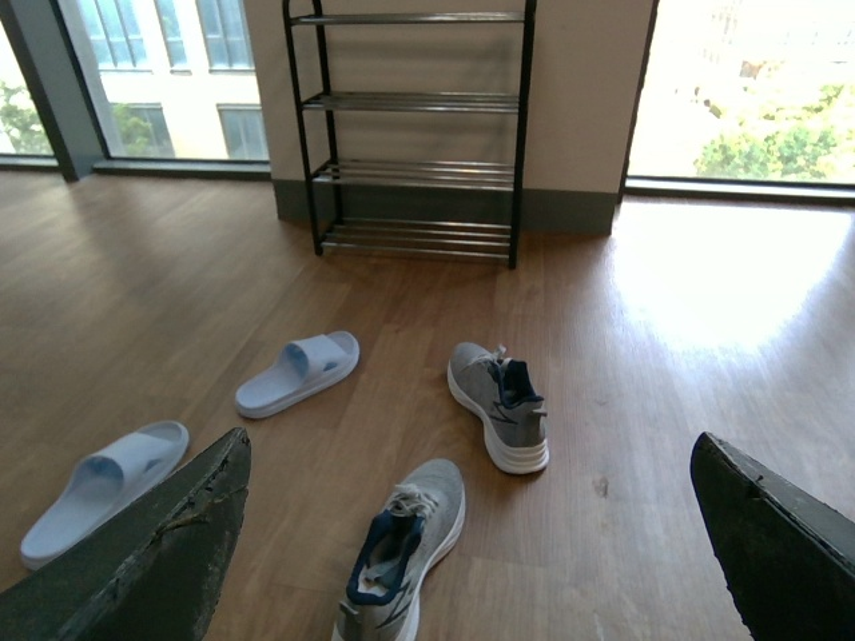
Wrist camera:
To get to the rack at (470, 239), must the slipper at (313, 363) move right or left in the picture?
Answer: right
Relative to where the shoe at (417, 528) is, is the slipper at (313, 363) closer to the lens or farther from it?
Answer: farther
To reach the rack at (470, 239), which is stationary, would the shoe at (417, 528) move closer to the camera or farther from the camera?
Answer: farther
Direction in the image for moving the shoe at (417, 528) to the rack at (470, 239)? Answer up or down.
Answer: up
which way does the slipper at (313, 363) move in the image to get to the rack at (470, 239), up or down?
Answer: up
